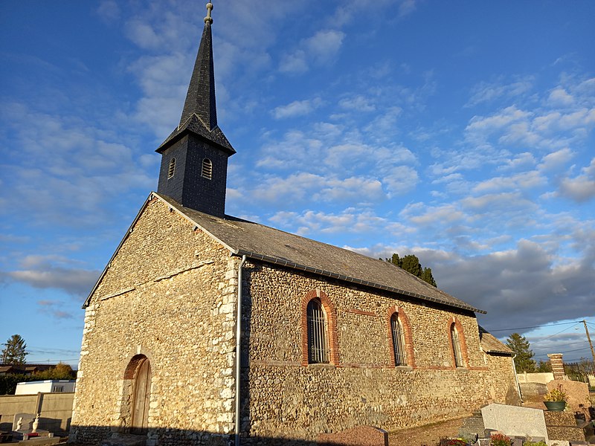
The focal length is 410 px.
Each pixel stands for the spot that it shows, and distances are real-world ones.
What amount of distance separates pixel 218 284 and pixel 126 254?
6.04 meters

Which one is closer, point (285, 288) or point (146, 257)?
point (285, 288)

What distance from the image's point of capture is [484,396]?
19016mm

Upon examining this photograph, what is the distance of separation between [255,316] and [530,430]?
7.95 m

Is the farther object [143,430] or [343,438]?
[143,430]

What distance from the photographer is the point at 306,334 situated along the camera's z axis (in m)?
12.3

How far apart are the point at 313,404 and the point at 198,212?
25.3 feet

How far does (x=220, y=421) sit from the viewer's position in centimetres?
989

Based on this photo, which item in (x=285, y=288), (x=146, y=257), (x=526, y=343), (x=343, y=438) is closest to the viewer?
(x=343, y=438)

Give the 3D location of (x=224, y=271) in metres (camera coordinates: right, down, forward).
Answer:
(-2.04, 1.35, 11.52)

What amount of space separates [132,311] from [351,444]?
8.54 meters

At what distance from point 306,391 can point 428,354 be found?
733cm

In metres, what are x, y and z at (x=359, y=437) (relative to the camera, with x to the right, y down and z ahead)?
(1.52, 5.26, 10.15)

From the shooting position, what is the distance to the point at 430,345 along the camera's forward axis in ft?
56.1

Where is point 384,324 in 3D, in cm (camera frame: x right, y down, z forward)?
(318, 373, 1523)

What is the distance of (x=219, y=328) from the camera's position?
10922 mm

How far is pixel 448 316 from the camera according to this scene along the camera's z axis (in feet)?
62.4

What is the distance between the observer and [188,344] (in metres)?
11.7

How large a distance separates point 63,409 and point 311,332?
14912 mm

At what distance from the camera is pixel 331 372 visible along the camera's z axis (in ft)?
40.9

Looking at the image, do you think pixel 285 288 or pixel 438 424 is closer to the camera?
pixel 285 288

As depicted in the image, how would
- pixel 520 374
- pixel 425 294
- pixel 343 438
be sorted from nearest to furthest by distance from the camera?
pixel 343 438 → pixel 425 294 → pixel 520 374

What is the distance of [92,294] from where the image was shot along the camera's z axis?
16.7 meters
